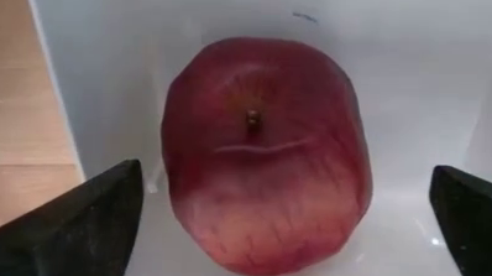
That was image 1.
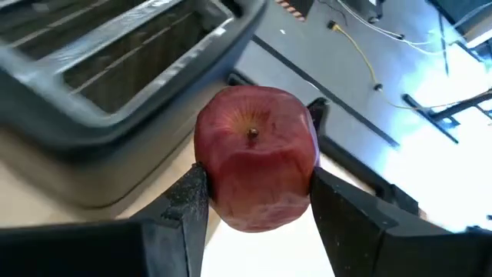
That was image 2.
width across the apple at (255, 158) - 0.047 meters.
